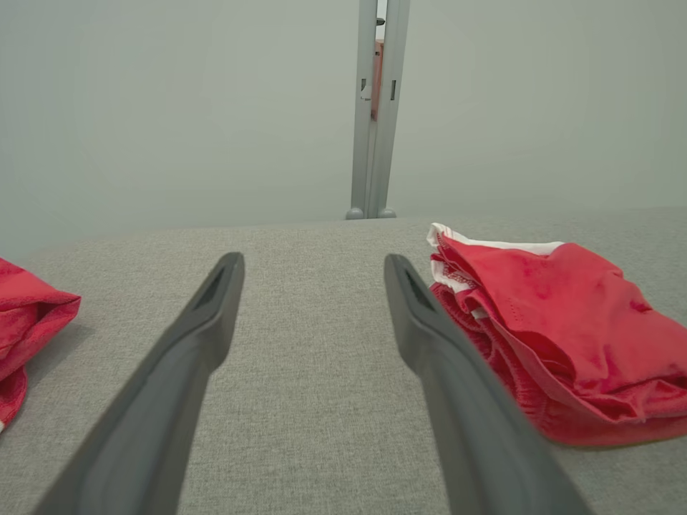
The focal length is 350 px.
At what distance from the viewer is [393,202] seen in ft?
2.553

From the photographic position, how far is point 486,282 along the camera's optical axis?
0.232 m

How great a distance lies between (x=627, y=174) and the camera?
837mm

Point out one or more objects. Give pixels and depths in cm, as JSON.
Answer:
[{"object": "garment", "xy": [575, 336], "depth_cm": 20.5}]

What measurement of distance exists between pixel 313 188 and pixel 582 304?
1.871 ft

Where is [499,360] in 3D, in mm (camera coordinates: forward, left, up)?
(222, -93, -61)

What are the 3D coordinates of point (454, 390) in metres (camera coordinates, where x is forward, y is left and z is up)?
(0.071, -0.021, -0.026)

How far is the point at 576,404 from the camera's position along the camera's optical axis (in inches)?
6.87

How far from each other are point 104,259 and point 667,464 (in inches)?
18.94

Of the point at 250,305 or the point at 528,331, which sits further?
the point at 250,305

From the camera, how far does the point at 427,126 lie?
2.287ft

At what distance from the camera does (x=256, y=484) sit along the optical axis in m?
0.183

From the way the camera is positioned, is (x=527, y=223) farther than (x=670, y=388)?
Yes

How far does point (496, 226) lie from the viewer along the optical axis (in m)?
0.447

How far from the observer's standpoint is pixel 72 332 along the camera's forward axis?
0.262 meters

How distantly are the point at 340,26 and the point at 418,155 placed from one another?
28.3 cm

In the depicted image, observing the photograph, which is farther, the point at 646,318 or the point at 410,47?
the point at 410,47

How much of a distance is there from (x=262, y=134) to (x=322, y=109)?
0.124 meters
